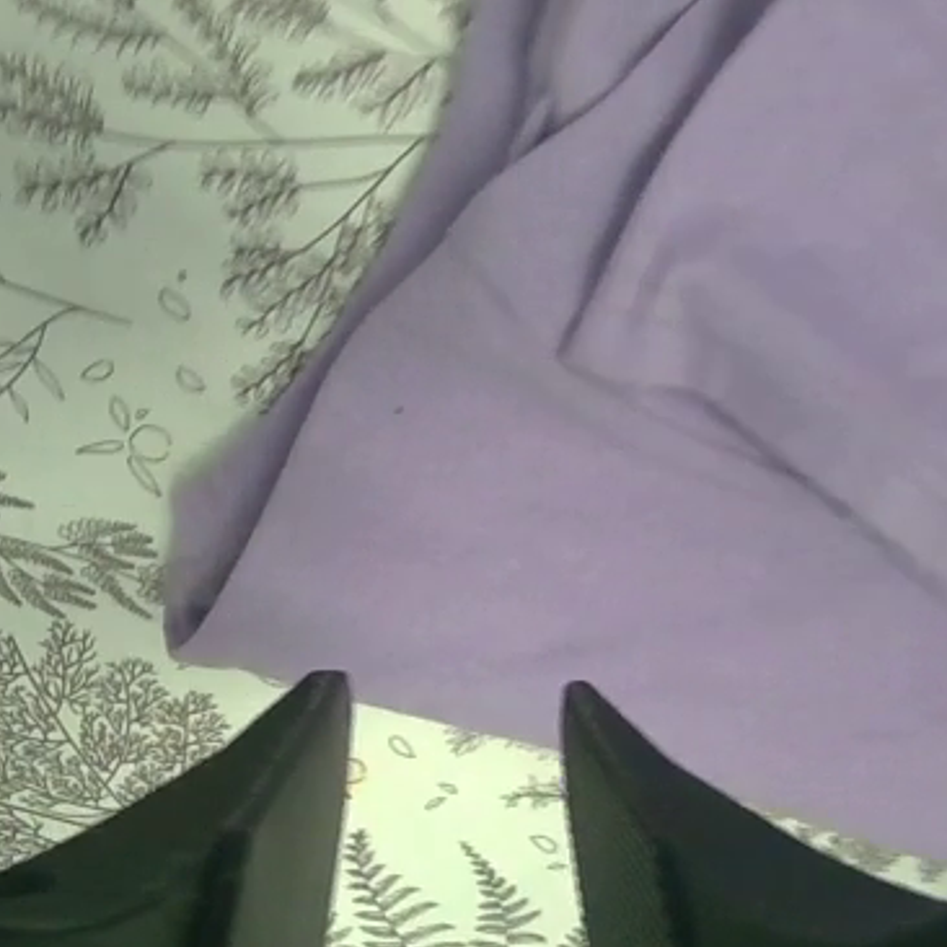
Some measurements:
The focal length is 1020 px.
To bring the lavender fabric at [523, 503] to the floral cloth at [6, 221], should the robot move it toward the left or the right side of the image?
Left
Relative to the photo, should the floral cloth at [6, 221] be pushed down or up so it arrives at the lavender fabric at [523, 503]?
Down
